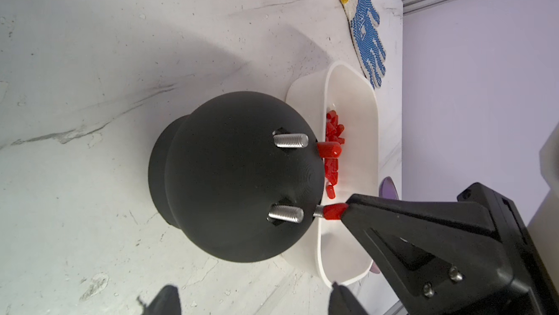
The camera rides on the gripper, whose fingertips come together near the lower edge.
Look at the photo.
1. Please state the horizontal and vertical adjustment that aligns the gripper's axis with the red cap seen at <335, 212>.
right 49 millimeters / down 32 millimeters
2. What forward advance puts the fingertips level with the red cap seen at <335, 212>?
81 millimeters
